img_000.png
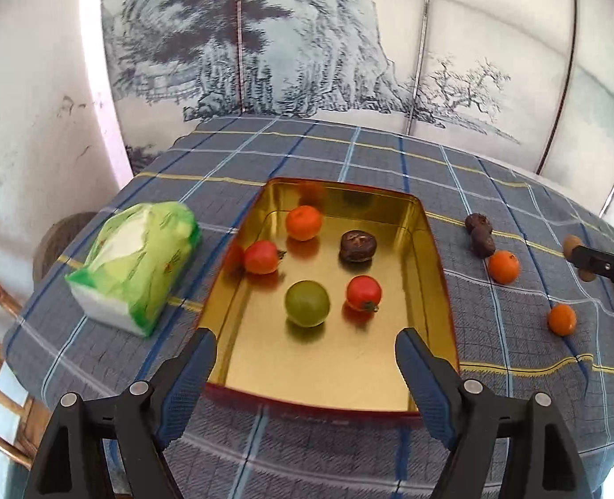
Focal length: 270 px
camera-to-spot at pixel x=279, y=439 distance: 6.0 in
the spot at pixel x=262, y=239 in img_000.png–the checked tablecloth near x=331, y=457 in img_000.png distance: 8.7 in
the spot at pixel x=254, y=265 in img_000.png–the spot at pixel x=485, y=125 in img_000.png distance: 31.4 in
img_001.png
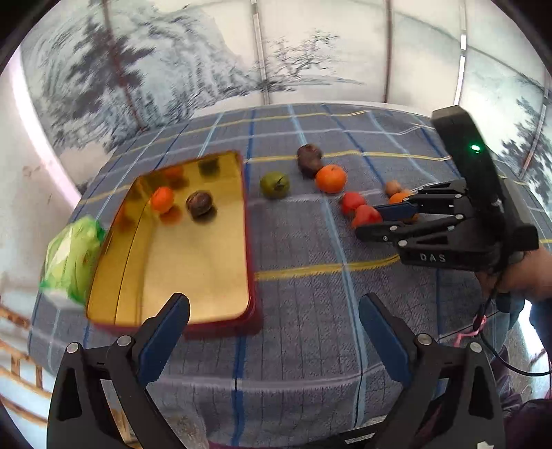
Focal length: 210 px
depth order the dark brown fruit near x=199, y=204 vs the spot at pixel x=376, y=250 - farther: the dark brown fruit near x=199, y=204
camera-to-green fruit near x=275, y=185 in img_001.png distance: 10.1 in
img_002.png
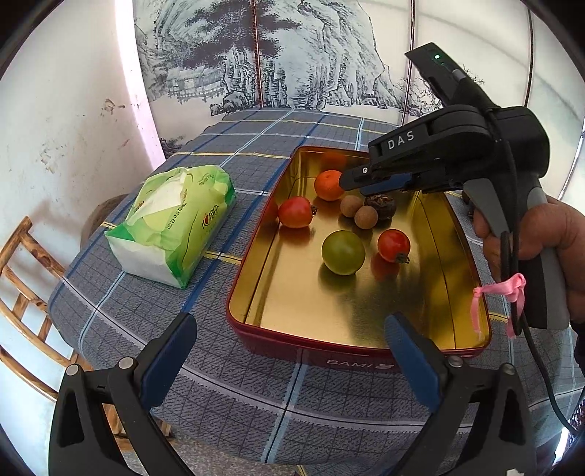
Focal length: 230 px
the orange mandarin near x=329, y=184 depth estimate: 9.6 in
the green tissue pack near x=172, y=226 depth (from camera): 6.5 in
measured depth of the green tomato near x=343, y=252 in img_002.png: 6.8 in
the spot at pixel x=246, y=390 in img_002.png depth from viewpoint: 5.2 in
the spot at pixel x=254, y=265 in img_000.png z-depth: 9.7 in
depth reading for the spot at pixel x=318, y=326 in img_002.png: 6.4 in
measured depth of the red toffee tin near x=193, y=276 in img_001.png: 8.6 in
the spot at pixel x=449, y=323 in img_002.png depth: 6.1 in
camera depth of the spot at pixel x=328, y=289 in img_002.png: 7.3 in
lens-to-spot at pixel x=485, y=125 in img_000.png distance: 24.8 in
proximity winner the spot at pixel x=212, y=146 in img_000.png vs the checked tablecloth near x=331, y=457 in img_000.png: the checked tablecloth near x=331, y=457 in img_000.png
